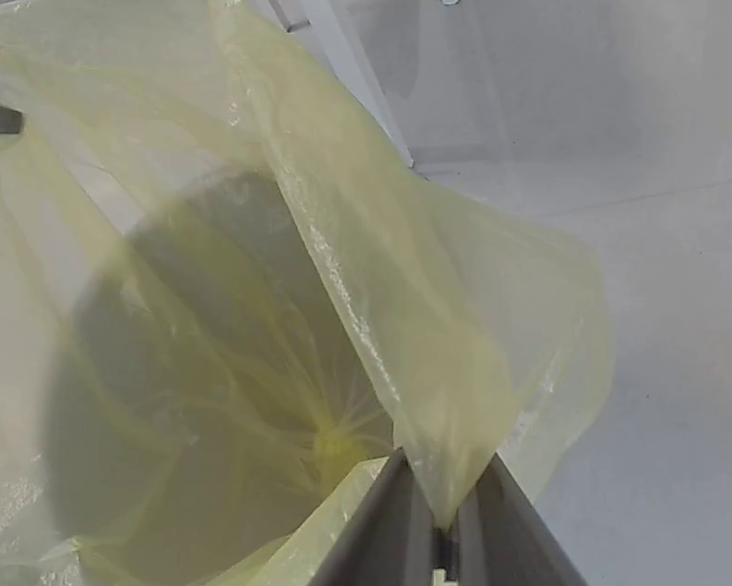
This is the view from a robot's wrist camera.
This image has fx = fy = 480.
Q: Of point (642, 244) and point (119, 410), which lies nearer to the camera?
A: point (119, 410)
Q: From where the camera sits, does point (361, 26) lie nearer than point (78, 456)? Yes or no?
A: No.
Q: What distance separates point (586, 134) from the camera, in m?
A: 0.457
